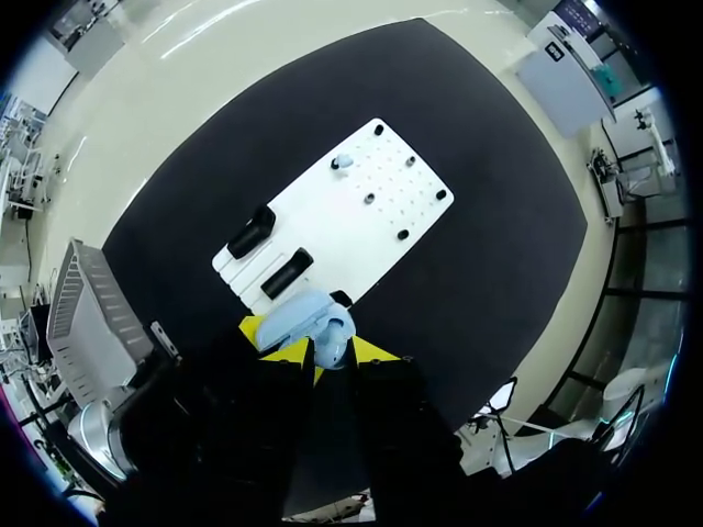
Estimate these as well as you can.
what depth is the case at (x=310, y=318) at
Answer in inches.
4
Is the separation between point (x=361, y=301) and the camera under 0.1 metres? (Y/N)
N
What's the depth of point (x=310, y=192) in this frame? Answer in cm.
27
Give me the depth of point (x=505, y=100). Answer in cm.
31
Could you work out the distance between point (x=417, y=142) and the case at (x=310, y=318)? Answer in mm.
292
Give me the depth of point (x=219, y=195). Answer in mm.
269
